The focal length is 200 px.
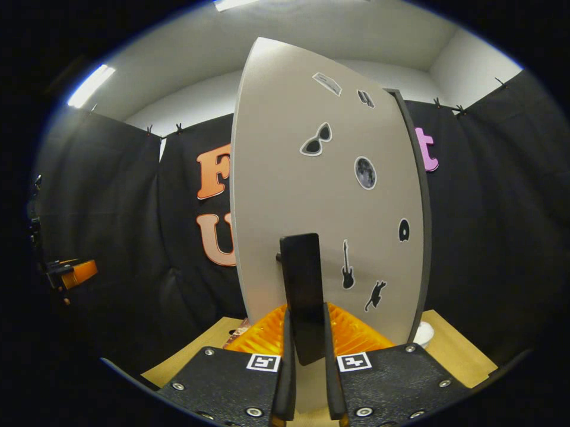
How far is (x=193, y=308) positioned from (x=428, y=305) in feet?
4.229

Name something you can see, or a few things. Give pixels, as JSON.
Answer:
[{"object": "door", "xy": [330, 207]}, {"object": "counter", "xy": [455, 350]}, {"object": "dark upright handle", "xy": [303, 296]}]

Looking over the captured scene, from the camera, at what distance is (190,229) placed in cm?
89.1

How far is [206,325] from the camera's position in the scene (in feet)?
2.859

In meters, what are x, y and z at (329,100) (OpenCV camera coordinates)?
(0.040, -0.130, 0.155)

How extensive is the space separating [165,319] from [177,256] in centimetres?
42.3

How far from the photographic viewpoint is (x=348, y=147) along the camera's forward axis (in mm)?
156

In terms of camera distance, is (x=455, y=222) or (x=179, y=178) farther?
(x=179, y=178)

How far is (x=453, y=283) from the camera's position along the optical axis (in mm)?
592

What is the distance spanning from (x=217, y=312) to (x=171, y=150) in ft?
3.633

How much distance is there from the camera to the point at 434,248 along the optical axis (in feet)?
2.144

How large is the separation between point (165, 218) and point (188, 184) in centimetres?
25.9

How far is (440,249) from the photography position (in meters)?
0.639

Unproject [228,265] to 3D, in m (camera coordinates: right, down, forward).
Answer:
(-0.268, 0.275, 0.827)

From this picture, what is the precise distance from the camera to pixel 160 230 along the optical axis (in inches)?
35.52

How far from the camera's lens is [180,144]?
3.102 feet

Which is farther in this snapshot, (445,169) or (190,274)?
(190,274)

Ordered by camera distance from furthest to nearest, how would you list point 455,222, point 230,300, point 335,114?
1. point 230,300
2. point 455,222
3. point 335,114
